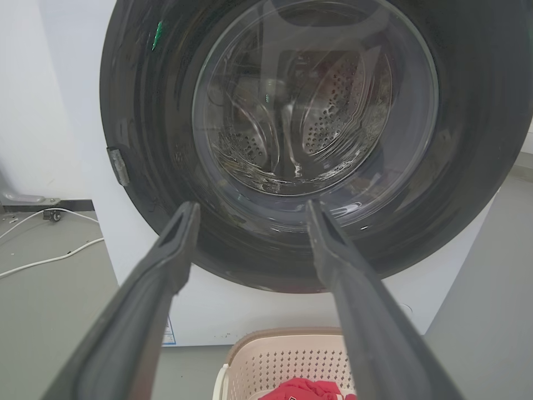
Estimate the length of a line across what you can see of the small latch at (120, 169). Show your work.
Real size ≈ 4.8 cm
Endpoints: (113, 149), (126, 186)
Size in pixels = sqrt((126 - 113)^2 + (186 - 149)^2) = 39 px
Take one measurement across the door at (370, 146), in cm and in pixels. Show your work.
Real size ≈ 49.1 cm
Endpoints: (106, 146), (521, 146)
Size in pixels = 521 - 106 = 415 px
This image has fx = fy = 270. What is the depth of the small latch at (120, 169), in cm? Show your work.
Depth = focal length * real size / size in pixels = 270 * 4.8 / 39 = 33.2 cm
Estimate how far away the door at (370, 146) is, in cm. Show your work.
Depth = focal length * real size / size in pixels = 270 * 49.1 / 415 = 31.9 cm
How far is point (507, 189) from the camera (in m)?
1.222
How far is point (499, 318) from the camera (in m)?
0.653
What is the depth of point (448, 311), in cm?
67.5
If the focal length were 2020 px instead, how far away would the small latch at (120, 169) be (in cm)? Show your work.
Depth = focal length * real size / size in pixels = 2020 * 4.8 / 39 = 248.6 cm
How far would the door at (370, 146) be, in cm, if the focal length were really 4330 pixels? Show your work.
Depth = focal length * real size / size in pixels = 4330 * 49.1 / 415 = 512.3 cm
